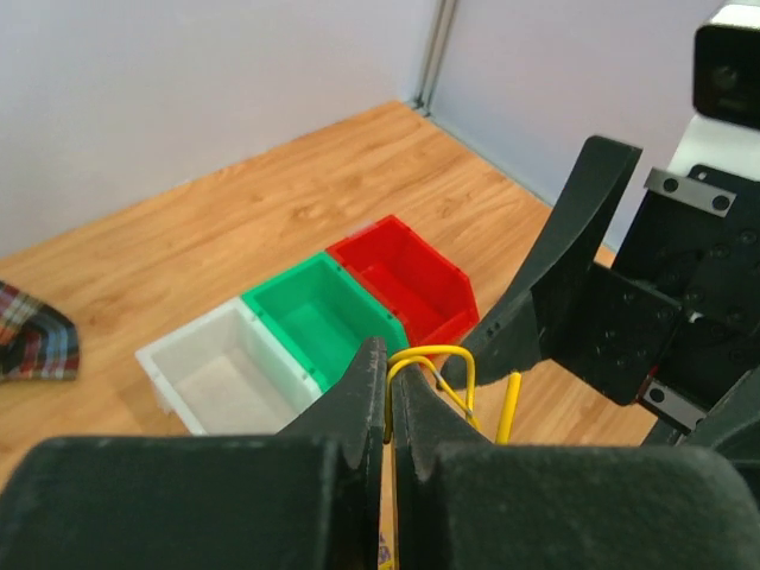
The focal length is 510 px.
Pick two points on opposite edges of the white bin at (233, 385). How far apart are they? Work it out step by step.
Actual span: about 12.0 cm
Edge pixels: (179, 416), (272, 336)
Span in pixels = sqrt((272 - 179)^2 + (416 - 336)^2) = 123 px
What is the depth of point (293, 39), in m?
0.743
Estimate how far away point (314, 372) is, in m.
0.525
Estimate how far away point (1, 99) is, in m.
0.523
